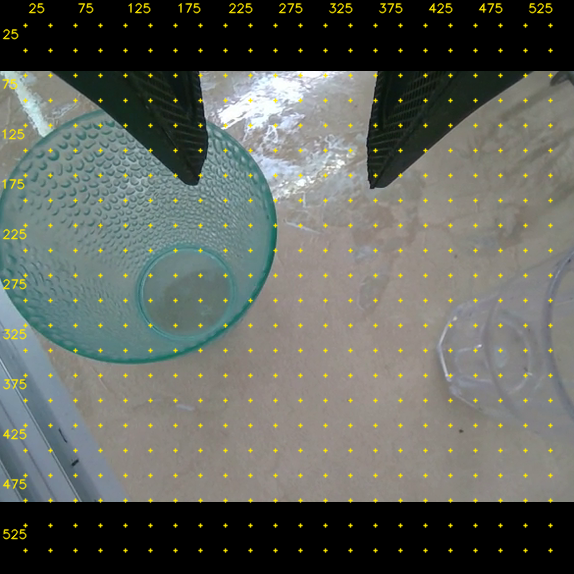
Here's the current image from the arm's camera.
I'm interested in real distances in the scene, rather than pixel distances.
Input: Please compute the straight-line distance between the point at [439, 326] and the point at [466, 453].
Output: around 6.9 cm
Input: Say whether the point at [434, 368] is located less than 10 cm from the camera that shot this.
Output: no
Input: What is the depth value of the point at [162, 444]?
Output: around 18.8 cm
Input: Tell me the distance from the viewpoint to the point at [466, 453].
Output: around 20.2 cm
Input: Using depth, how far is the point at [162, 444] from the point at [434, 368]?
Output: around 14.8 cm
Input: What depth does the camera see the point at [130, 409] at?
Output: around 19.0 cm
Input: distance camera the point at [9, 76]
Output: around 21.9 cm
